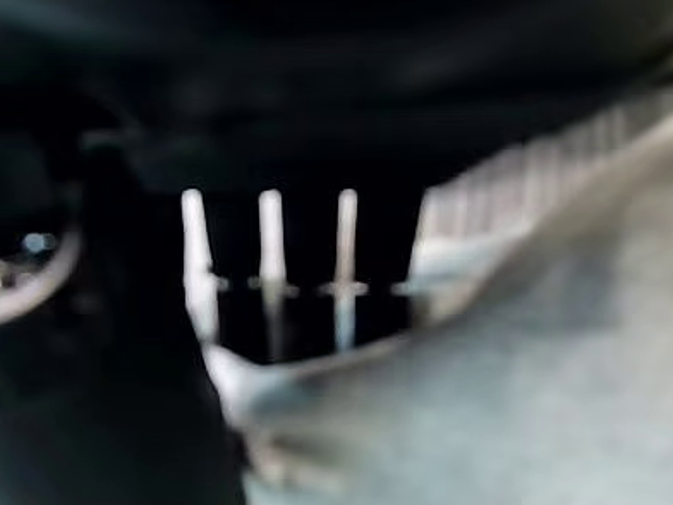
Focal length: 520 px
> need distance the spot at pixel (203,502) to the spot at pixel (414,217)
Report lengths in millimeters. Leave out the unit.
66
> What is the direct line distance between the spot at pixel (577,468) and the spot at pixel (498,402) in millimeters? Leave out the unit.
17
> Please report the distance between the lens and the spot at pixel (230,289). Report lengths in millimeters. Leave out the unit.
116
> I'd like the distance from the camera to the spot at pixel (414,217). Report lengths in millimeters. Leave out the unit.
108
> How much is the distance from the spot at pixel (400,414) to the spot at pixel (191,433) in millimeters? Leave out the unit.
44
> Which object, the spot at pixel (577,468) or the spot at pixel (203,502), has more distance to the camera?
spot at pixel (577,468)
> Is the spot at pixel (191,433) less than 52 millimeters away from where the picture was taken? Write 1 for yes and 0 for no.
0
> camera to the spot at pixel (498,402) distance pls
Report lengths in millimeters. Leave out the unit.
100
